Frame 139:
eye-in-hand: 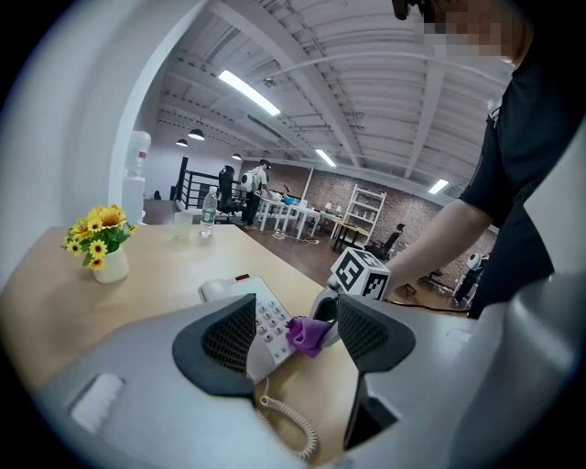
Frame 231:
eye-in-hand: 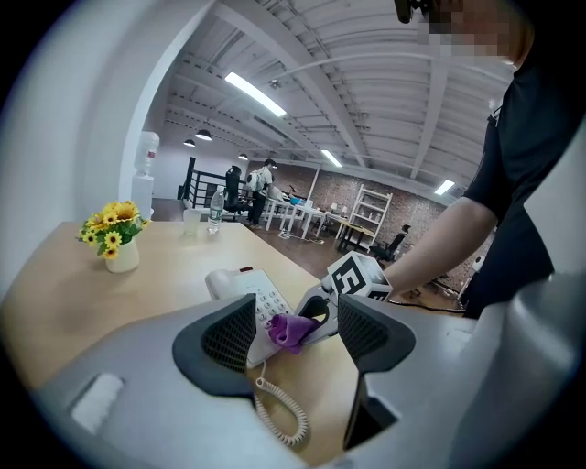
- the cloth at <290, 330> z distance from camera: 0.7 feet
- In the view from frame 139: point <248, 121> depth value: 10.7 feet
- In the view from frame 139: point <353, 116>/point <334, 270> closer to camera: point <334, 270>
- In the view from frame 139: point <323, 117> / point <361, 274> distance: 11.7 feet
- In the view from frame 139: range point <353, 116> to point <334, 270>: 11.0 feet
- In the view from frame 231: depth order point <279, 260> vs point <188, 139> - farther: point <188, 139>
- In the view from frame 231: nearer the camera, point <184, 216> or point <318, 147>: point <184, 216>
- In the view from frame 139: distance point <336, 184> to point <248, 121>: 11.8 feet
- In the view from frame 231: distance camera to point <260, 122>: 11.0 feet
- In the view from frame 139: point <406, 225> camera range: 12.3 feet
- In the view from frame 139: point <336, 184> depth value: 15.9 feet
